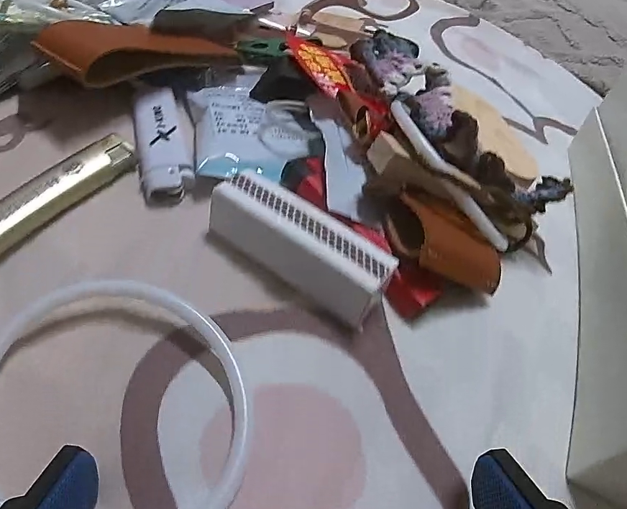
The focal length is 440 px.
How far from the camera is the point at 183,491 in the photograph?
96 mm

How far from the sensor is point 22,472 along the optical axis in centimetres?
8.5

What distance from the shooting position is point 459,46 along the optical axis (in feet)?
1.258

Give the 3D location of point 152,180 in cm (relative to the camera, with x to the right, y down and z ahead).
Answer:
(-6.2, -3.0, 16.4)

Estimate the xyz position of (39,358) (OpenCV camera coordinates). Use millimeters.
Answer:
(-80, 28, 109)

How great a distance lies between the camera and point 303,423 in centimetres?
11.8

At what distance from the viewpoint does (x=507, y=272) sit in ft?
0.633

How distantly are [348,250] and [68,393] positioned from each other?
0.308 feet

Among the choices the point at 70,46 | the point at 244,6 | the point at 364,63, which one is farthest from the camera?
the point at 244,6

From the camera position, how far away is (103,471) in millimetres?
93

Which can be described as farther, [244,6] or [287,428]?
[244,6]

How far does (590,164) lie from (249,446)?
29.0 centimetres

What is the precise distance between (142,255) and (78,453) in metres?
0.074

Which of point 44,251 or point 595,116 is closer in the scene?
point 44,251

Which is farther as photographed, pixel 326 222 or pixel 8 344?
pixel 326 222

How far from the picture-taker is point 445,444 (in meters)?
0.126

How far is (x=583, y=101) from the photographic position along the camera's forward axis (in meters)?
0.374

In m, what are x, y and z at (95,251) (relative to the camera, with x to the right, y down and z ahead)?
(-0.075, -0.003, 0.141)

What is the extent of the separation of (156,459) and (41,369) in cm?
4.4

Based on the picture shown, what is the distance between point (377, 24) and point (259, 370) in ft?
1.153

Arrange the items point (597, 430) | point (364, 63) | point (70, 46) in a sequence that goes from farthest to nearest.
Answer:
point (364, 63), point (70, 46), point (597, 430)

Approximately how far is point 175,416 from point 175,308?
3.6 centimetres

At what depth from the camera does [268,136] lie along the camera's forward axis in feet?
0.641
